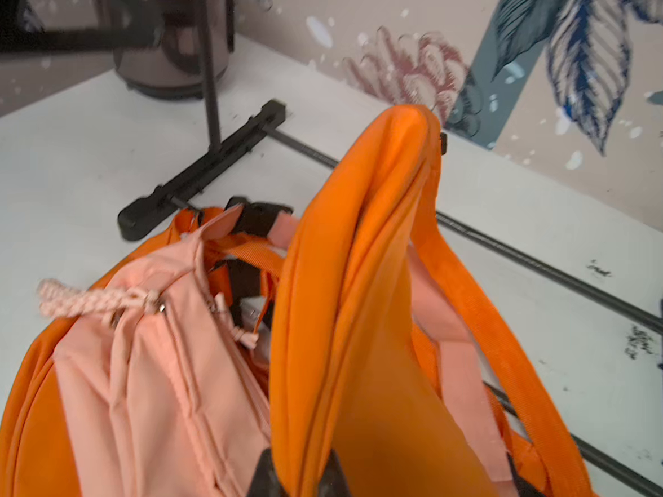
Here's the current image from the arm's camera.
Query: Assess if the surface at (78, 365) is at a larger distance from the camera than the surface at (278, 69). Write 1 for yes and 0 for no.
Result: 0
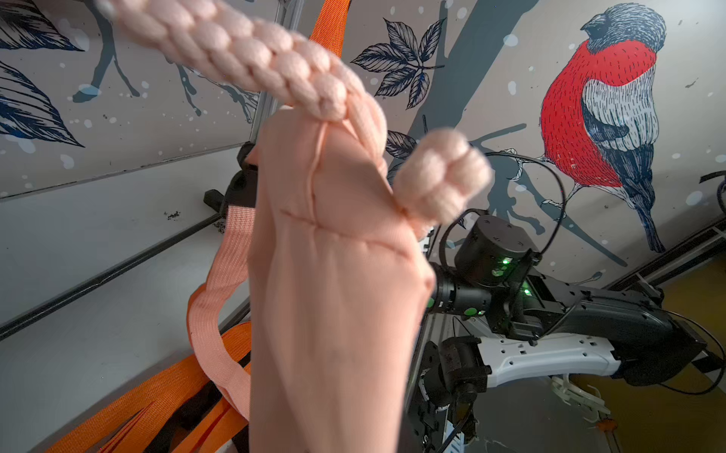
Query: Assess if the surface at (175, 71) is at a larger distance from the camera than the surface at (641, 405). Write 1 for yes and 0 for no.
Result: 0
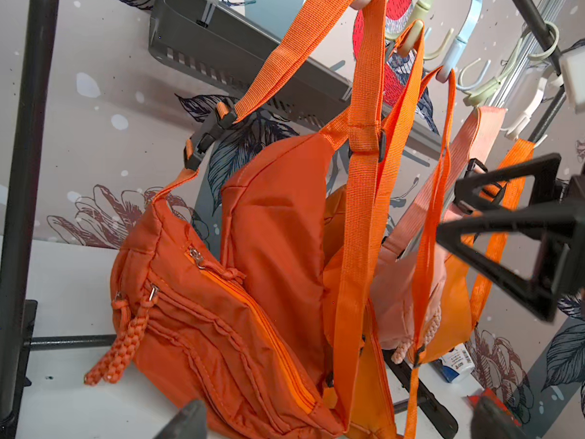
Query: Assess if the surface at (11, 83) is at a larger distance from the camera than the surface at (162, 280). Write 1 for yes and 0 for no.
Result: 1
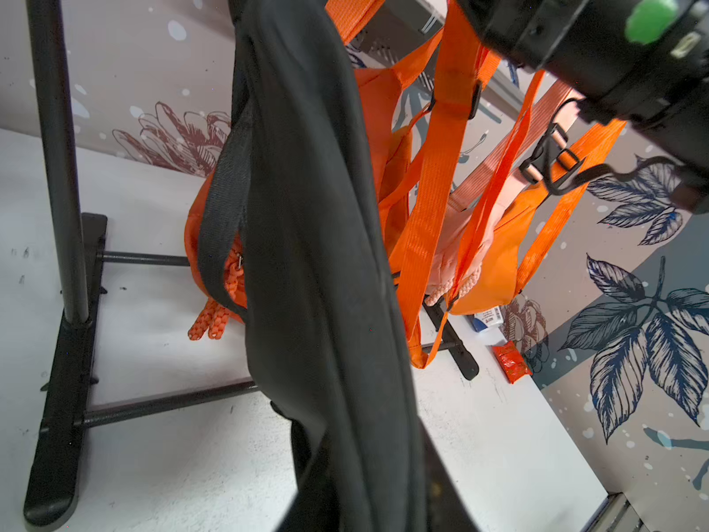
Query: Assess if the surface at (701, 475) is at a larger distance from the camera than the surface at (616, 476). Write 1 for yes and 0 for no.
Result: 0
